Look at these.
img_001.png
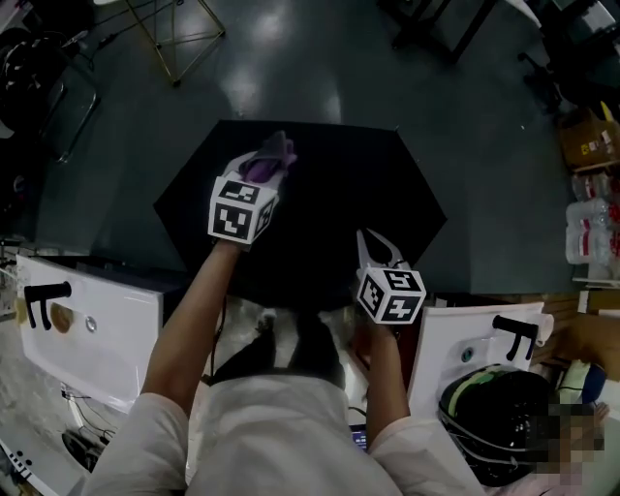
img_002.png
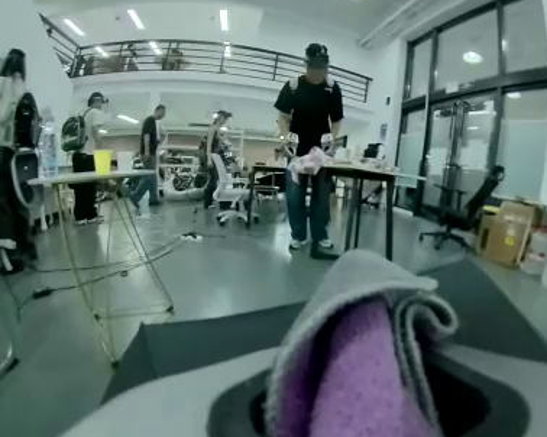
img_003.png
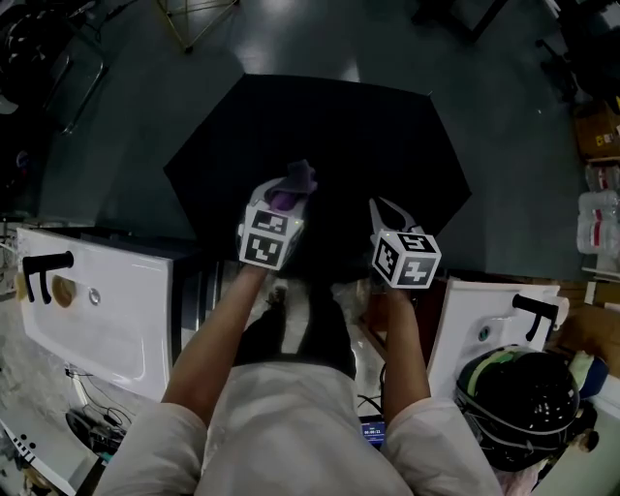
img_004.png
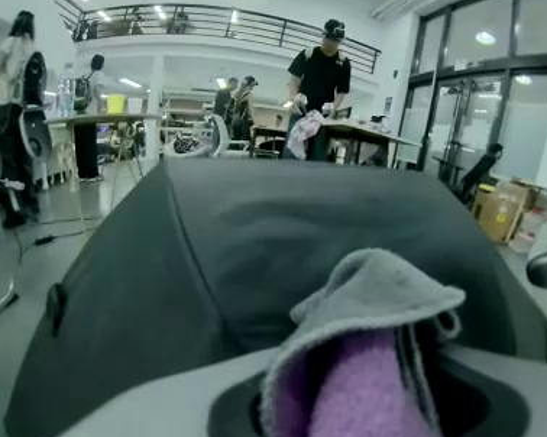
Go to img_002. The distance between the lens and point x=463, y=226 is 1.80 m.
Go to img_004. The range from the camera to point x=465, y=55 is 2.54 m.
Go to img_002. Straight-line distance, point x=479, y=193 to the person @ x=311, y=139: 1.86 m.
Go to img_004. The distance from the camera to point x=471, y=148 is 2.62 m.
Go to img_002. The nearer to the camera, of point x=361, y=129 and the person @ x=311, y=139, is the person @ x=311, y=139.
